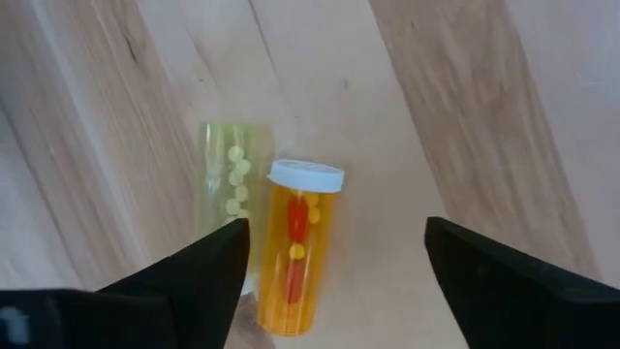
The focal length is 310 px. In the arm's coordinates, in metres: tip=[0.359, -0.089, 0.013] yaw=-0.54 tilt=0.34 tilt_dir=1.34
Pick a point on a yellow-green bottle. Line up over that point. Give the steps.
Yellow-green bottle: pixel (230, 185)
Where the gripper would land: (342, 223)
Offset right in the picture ≈ -0.048 m
Offset up in the picture ≈ 0.016 m
Picture right, in the arm's axes = (cos(yaw), sin(yaw)) = (cos(-0.54), sin(-0.54)) = (0.858, -0.514)
Picture up, in the arm's axes = (-sin(yaw), cos(yaw)) = (0.514, 0.858)
Move = offset right * picture right + offset up * picture up = -0.048 * (0.858, -0.514) + 0.016 * (0.514, 0.858) = (-0.033, 0.038) m
Goal = tip + move = (0.359, -0.089) + (-0.033, 0.038) = (0.326, -0.051) m
Length of the move = sqrt((-0.033)^2 + 0.038^2) = 0.050 m
Lined up before moving (within 0.02 m)? 0.050 >= 0.02, so no
